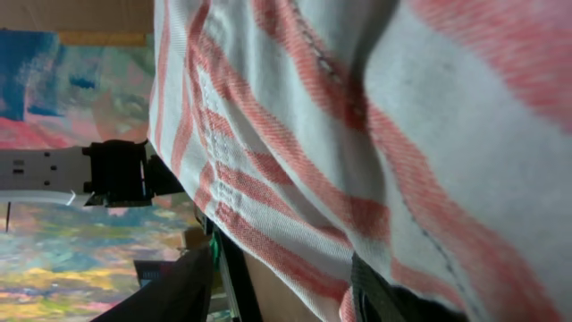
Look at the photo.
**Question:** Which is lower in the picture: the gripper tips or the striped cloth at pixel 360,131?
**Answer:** the gripper tips

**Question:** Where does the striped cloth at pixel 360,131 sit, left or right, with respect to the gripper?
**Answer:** right

